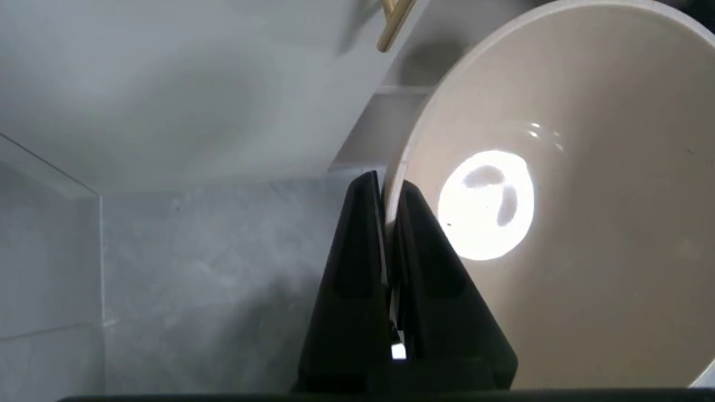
Query: What depth does the camera see the point at x=28, y=211 at?
Result: It's about 463 mm away.
Query: Which is nearer to us in this shot, the point at x=639, y=166 or the point at x=110, y=243?
Result: The point at x=639, y=166 is the nearer one.
Query: How much distance separates the camera from the point at x=40, y=80?
Result: Depth: 296 mm.
Query: How far from the camera would you say the point at x=639, y=200 is?
Result: Estimated at 146 mm.
